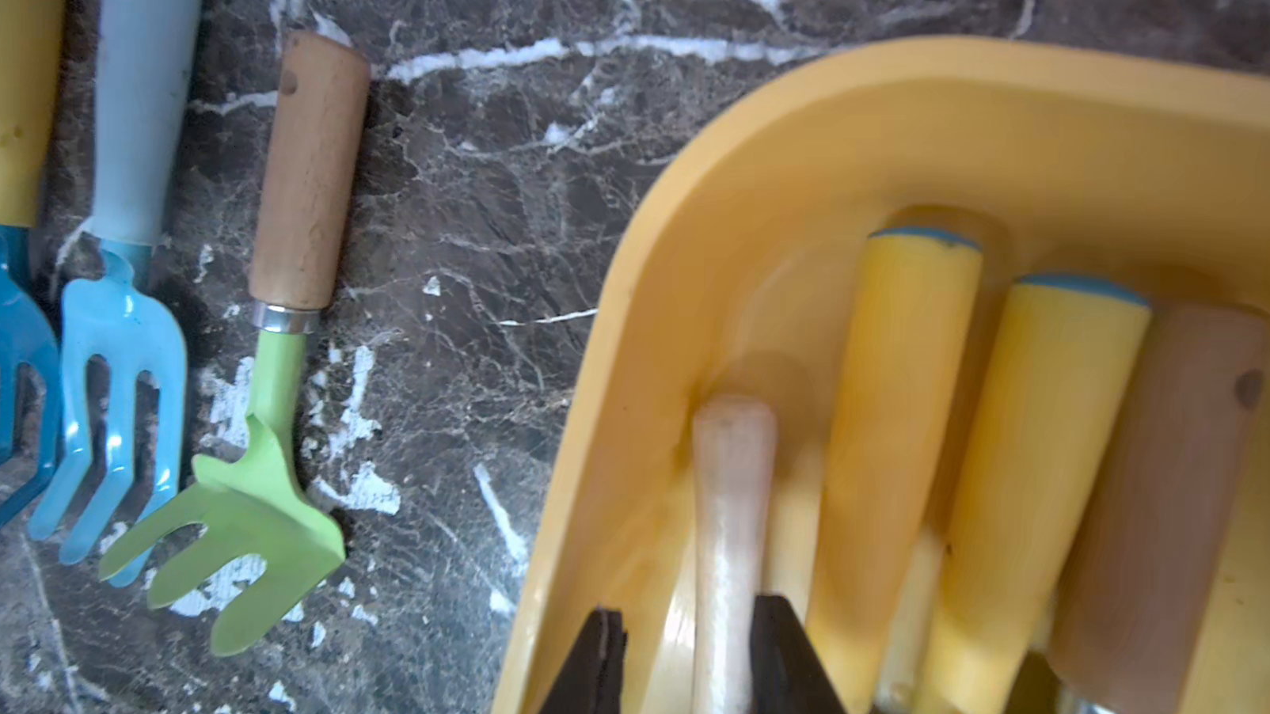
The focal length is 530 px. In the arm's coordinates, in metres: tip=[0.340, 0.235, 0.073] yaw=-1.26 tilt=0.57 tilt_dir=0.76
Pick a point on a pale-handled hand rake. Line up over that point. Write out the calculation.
Pale-handled hand rake: at (731, 503)
Going straight down, the gripper lands at: (736, 563)
Gap right in the image ~ -0.001 m
Gap up in the image ~ 0.014 m
Image right, in the arm's axes = (cos(yaw), sin(yaw)) = (cos(-1.26), sin(-1.26)) = (0.306, -0.952)
Image up, in the arm's axes = (-sin(yaw), cos(yaw)) = (0.952, 0.306)
Move = gap right * image right + gap up * image up = -0.001 * (0.306, -0.952) + 0.014 * (0.952, 0.306) = (0.013, 0.005) m
New position = tip + move = (0.340, 0.235) + (0.013, 0.005) = (0.353, 0.240) m
Length of the move = sqrt(0.013**2 + 0.005**2) = 0.014 m
Already lined up (within 0.02 m)? 0.014 < 0.02, so yes
